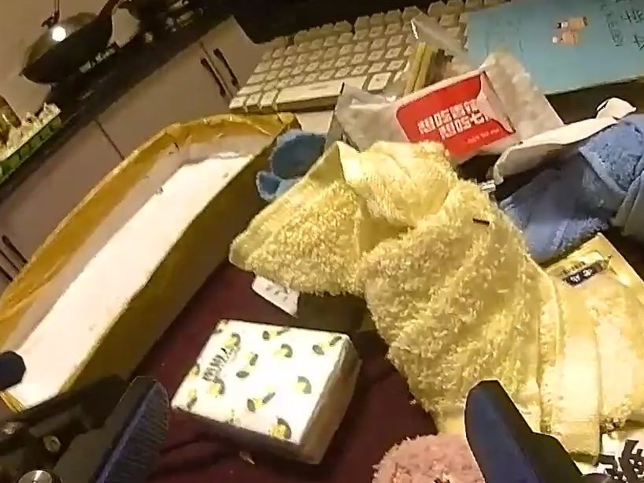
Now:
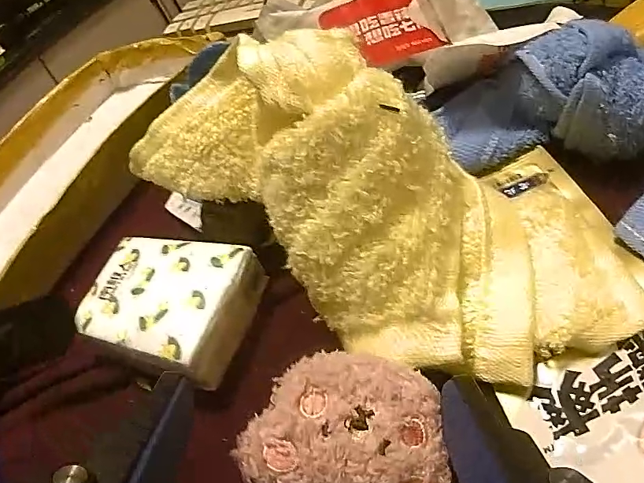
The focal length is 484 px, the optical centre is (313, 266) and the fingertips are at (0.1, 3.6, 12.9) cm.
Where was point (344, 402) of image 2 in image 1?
[426, 477]
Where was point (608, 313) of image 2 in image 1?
out of view
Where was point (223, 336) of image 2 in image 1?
[327, 416]
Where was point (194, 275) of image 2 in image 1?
[297, 361]
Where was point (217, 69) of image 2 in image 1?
[315, 172]
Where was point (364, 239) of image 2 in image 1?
[460, 336]
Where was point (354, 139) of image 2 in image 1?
[453, 251]
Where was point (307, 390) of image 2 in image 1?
[397, 471]
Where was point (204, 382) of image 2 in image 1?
[309, 457]
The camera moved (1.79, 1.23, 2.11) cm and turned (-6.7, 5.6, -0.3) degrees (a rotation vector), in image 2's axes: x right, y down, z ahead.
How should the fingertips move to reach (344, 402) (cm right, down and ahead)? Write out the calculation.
Same point in image 1: (426, 477)
Lens distortion: too large to triangulate
Depth ≈ 10.9 cm
Right of the camera = (x - centre x) · depth / focal length = (344 - 313) · 10.9 / 484 = 0.7 cm
Down from the camera = (y - centre y) · depth / focal length = (402 - 266) · 10.9 / 484 = 3.1 cm
Offset = (right, down, depth) - fingertips = (0.7, 3.1, 10.9) - (0.1, 3.6, 12.9) = (0.6, -0.5, -2.0) cm
Between the fingers? yes
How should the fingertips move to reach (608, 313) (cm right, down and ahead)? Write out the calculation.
Same point in image 1: out of view, so can't triangulate
Depth ≈ 12.0 cm
Right of the camera ≈ 8.5 cm
Down from the camera ≈ 1.4 cm
Offset = (right, down, depth) - fingertips = (8.5, 1.4, 12.0) - (0.1, 3.6, 12.9) = (8.4, -2.2, -0.9) cm
Between the fingers? no
